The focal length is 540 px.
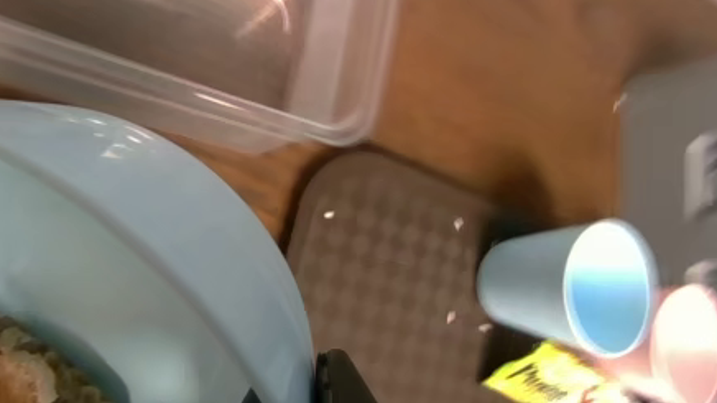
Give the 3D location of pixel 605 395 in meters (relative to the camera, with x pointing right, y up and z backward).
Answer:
(0.163, -0.128, -0.373)

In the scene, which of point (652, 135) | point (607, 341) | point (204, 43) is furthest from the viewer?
point (652, 135)

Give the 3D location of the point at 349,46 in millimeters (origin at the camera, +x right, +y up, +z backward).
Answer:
(-5, 80, -274)

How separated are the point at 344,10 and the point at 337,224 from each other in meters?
0.128

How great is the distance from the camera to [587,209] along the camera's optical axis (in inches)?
17.98

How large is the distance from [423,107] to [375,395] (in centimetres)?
19.6

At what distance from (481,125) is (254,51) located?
181 mm

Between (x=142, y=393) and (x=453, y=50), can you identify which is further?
(x=453, y=50)

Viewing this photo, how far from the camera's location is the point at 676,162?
0.440 m

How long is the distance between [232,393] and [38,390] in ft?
0.144

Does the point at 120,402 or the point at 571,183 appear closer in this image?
the point at 120,402

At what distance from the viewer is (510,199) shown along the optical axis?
1.365ft

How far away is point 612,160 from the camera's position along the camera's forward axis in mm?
478

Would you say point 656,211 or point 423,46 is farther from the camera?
point 656,211

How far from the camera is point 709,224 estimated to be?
0.411 meters

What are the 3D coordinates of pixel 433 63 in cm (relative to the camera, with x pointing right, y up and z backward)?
(5.3, 10.0, -39.1)

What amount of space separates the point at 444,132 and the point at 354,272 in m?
0.125

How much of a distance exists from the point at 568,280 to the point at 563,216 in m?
0.141

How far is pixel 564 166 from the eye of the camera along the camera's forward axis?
449 millimetres

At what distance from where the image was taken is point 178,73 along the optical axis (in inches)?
11.63

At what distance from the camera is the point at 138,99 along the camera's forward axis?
0.777 ft

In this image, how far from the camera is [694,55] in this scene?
1.828 ft

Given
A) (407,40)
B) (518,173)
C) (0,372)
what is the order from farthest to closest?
1. (518,173)
2. (407,40)
3. (0,372)
